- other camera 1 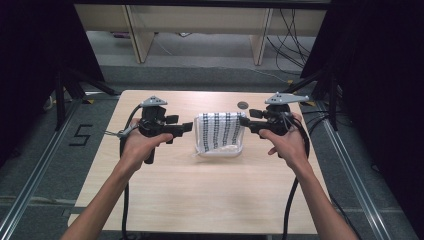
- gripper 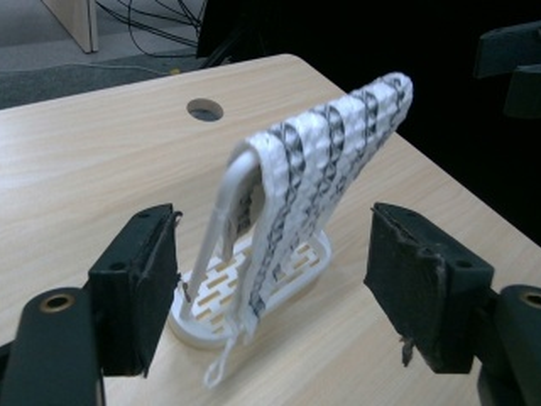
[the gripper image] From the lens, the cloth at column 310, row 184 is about 19.1 cm away.
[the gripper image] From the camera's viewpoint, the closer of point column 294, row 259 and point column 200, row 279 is point column 200, row 279.
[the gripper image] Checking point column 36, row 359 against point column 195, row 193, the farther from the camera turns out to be point column 195, row 193.
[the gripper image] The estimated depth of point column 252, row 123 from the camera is 49.0 cm.
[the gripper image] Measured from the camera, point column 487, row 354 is 6.8 cm away.
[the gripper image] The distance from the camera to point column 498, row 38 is 20.6 cm.
